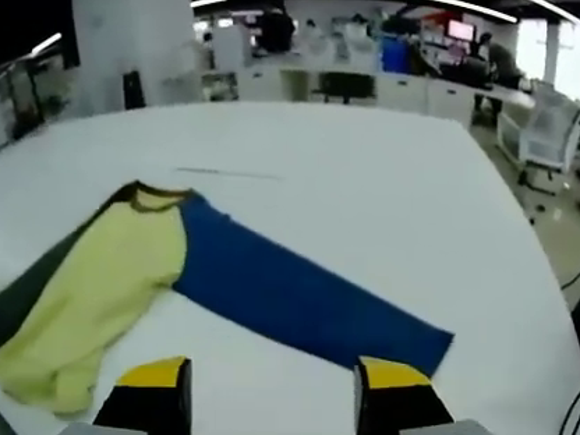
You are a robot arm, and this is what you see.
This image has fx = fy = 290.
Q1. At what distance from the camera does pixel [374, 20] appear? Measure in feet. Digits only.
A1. 15.3

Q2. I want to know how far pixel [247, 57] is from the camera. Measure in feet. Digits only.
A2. 7.8

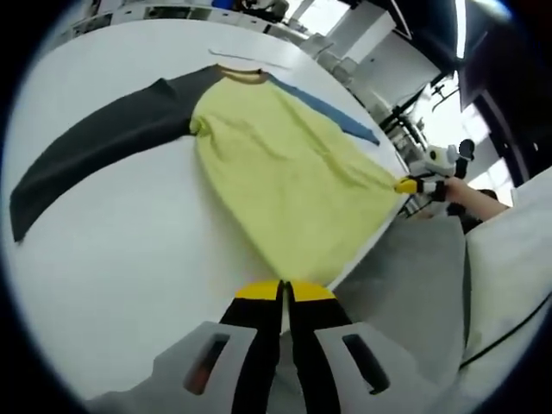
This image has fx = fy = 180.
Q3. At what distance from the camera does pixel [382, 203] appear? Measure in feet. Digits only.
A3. 1.1

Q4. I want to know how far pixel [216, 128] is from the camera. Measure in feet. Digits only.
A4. 0.7

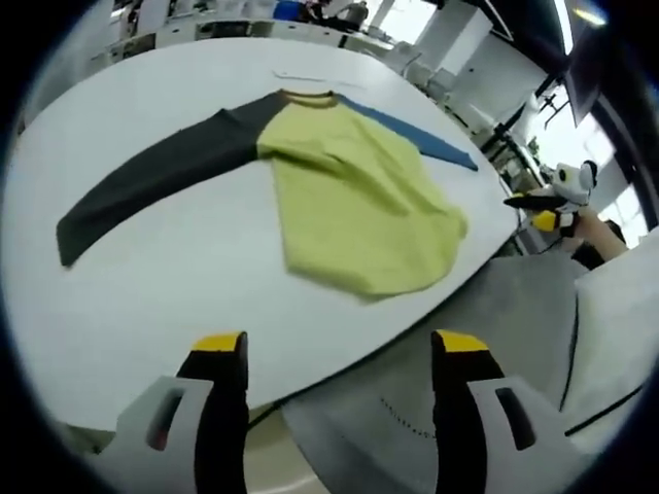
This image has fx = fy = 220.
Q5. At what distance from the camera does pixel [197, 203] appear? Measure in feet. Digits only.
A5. 0.7

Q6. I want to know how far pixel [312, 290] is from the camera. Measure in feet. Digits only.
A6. 0.7

